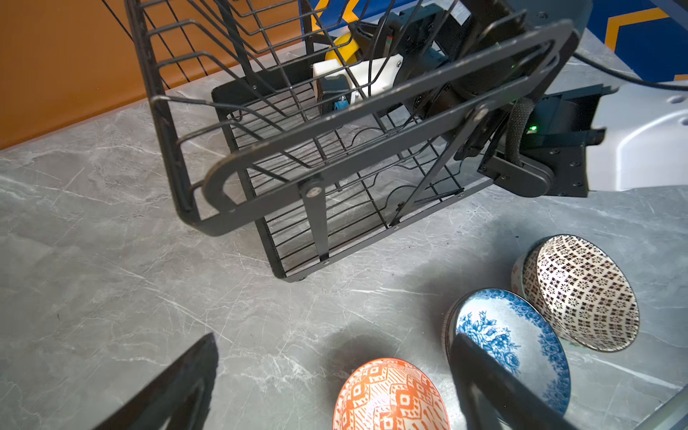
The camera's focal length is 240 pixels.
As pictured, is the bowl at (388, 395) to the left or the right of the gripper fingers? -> Right.
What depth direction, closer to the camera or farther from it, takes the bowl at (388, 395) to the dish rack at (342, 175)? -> Closer.
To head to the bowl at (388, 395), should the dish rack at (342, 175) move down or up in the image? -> Down.
